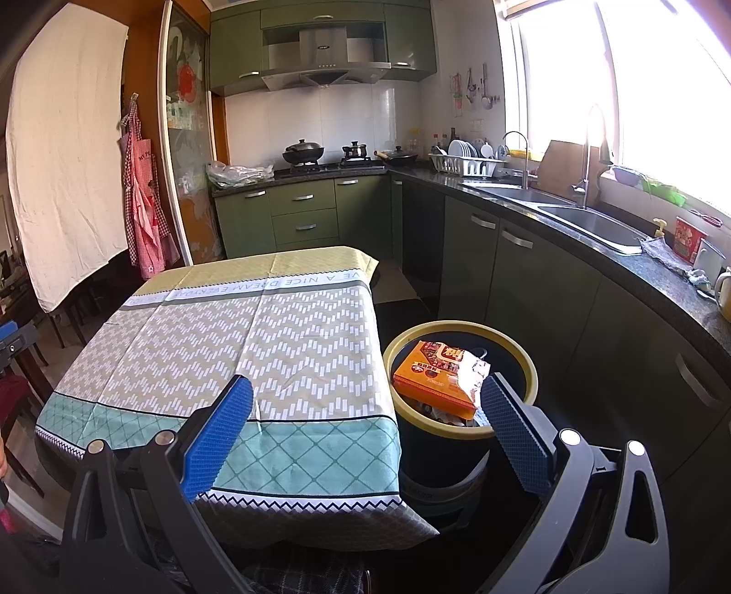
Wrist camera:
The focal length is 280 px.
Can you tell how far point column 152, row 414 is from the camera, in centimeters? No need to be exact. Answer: around 25 cm
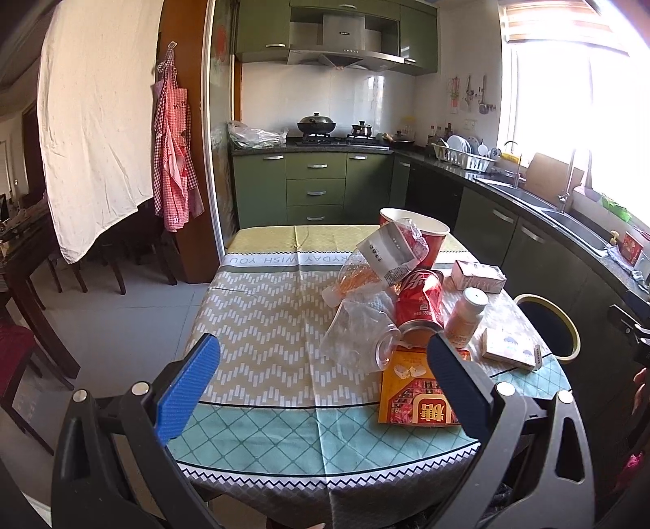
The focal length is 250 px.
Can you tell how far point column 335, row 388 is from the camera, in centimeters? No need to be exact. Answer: around 27 cm
